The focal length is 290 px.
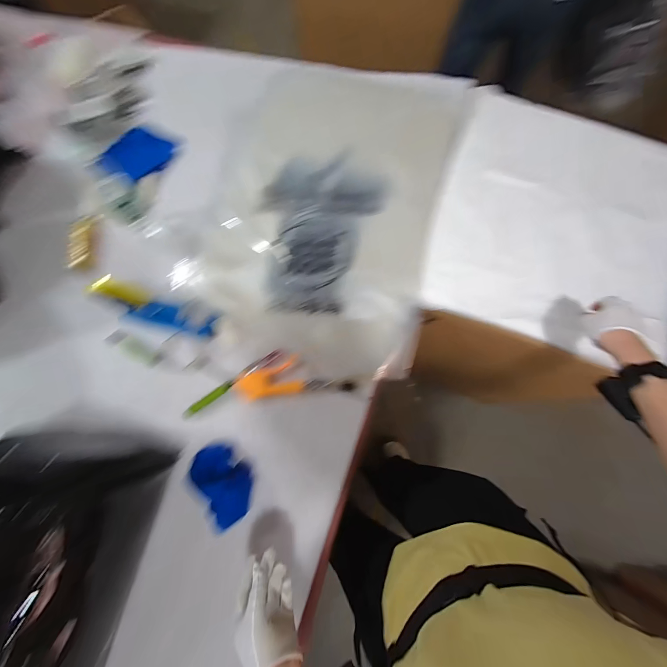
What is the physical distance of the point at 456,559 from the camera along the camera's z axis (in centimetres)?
41.5

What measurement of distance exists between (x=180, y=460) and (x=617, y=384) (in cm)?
79.4

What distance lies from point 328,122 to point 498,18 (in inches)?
27.15

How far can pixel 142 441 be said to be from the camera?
613 millimetres

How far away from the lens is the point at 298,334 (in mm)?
651

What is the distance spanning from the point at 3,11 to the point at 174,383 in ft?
4.58

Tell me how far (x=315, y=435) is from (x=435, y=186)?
666 millimetres

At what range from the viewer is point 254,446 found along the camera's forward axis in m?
0.60

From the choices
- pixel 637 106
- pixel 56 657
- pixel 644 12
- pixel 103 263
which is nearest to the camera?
pixel 56 657

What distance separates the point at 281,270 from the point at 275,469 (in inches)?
17.12

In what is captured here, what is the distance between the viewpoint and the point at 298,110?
774mm

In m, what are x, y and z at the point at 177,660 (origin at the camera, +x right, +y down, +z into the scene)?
(-0.293, 0.614, 0.551)

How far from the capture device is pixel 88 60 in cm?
87.4

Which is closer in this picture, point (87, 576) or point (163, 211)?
point (87, 576)

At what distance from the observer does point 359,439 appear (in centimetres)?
61.4

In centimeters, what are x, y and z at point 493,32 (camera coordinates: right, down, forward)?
(52.0, -97.6, 95.3)

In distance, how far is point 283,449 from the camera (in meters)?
0.60

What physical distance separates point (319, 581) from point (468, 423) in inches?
34.49

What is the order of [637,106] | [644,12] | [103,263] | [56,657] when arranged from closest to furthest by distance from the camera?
1. [56,657]
2. [103,263]
3. [644,12]
4. [637,106]

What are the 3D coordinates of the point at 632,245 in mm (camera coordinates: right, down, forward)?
(730, -214, 717)

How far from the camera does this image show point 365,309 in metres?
0.66

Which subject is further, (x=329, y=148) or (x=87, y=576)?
(x=329, y=148)

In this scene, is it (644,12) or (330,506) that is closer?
(330,506)
